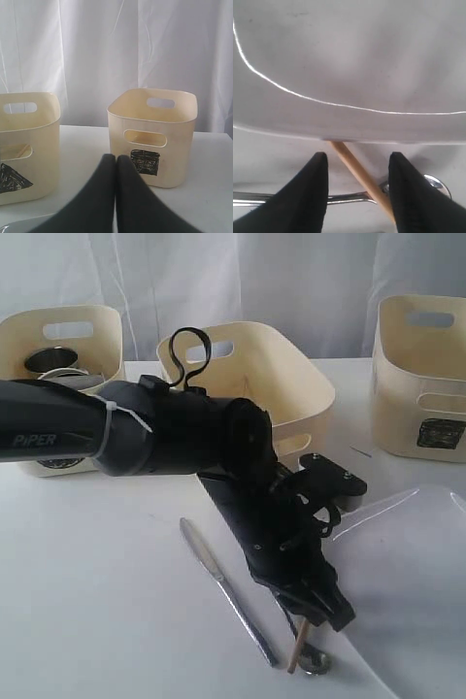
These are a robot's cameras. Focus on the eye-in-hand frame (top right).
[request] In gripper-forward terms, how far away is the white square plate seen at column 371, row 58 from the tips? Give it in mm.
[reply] 51 millimetres
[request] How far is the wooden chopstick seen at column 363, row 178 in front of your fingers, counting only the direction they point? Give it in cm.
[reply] 1.9 centimetres
